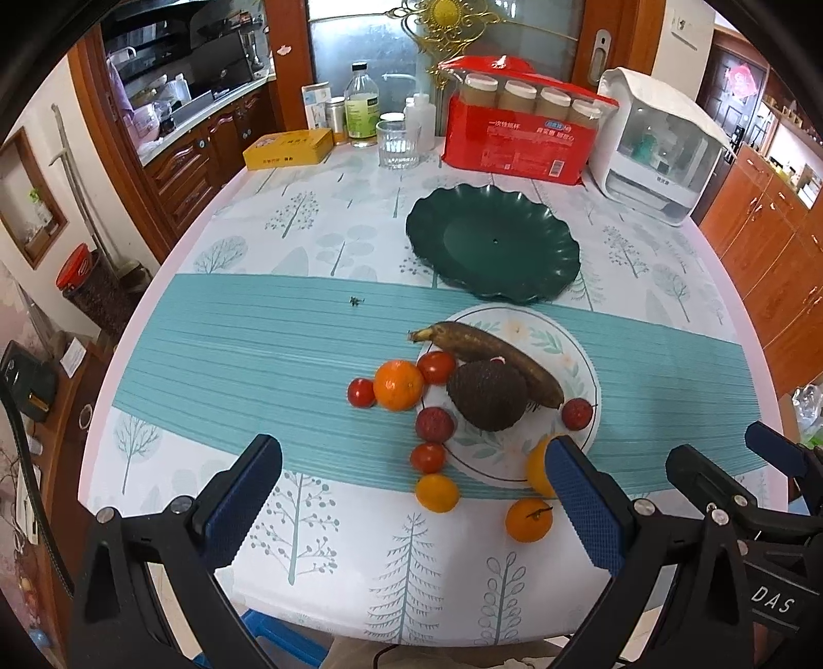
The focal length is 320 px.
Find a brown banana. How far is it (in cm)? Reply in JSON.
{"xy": [467, 342], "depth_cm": 29.2}
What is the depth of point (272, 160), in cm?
53.9
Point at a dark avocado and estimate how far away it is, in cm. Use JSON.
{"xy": [487, 391], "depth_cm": 25.1}
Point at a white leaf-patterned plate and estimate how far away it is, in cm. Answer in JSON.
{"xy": [493, 458], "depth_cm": 27.0}
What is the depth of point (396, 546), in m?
0.230
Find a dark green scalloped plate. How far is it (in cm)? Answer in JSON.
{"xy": [493, 242], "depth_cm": 40.7}
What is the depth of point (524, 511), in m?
0.218
